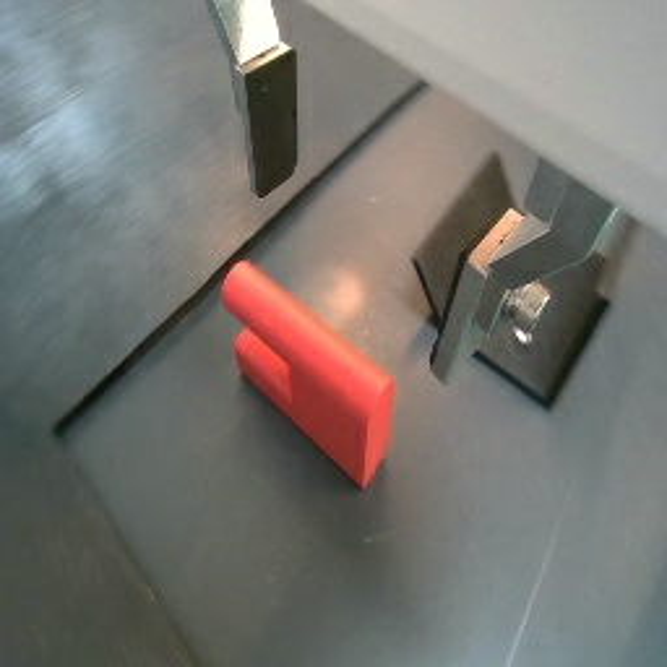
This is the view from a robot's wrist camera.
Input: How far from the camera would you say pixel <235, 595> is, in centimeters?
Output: 20 cm
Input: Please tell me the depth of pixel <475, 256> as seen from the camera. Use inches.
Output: 4 in
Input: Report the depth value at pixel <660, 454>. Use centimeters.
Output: 23 cm
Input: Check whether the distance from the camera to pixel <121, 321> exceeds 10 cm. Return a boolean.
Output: true
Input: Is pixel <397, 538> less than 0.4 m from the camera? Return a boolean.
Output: true
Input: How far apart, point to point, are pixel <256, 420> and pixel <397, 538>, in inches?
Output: 4 in
